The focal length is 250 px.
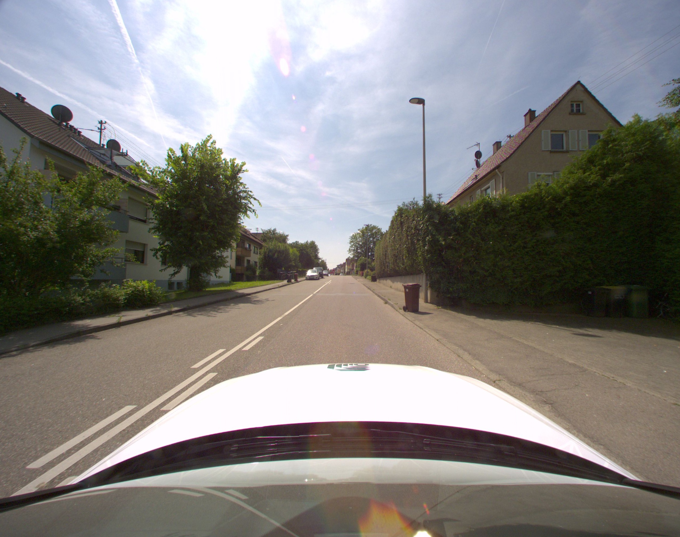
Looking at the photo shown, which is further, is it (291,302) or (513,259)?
(291,302)

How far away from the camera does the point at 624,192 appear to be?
8.48 meters

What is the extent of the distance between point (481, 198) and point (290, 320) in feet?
25.8

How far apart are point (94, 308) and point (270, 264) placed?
29.4m

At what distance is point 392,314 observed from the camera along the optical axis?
8568 mm

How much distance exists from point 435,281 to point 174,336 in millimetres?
8459

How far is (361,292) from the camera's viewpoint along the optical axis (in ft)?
55.4

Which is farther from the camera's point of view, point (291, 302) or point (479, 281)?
point (291, 302)

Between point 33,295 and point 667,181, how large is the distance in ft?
64.2

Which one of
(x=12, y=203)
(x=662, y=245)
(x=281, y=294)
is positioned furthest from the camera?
(x=281, y=294)

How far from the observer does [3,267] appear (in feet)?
20.5

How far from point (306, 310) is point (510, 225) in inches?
315

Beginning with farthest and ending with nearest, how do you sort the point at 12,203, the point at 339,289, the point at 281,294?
the point at 339,289 → the point at 281,294 → the point at 12,203

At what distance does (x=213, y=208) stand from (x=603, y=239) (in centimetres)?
1781

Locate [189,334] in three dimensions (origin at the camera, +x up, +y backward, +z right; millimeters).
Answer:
(-1581, -5999, -3664)

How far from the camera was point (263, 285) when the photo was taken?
22.7m

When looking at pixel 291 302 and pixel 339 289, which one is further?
pixel 339 289

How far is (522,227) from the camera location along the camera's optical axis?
9.21 m

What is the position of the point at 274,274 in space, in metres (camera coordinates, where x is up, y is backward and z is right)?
(-1.14, -38.52, -10.68)

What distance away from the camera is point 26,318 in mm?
6343

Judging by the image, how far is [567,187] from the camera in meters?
8.57

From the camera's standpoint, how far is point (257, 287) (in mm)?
20136

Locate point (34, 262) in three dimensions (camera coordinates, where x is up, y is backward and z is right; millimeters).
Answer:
(120, -6626, -8089)
